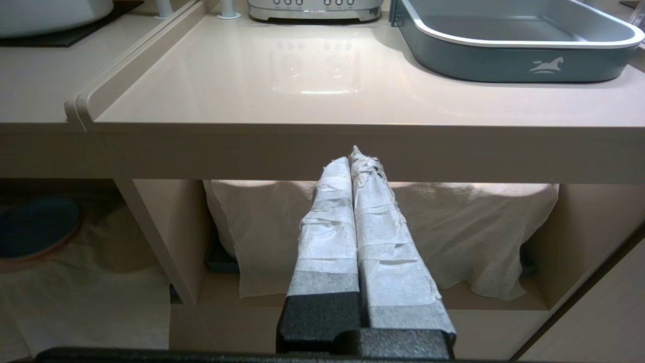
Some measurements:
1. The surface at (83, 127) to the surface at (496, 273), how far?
797 millimetres.
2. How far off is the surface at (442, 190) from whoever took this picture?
620 millimetres.
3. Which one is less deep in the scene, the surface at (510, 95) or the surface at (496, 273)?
The surface at (510, 95).
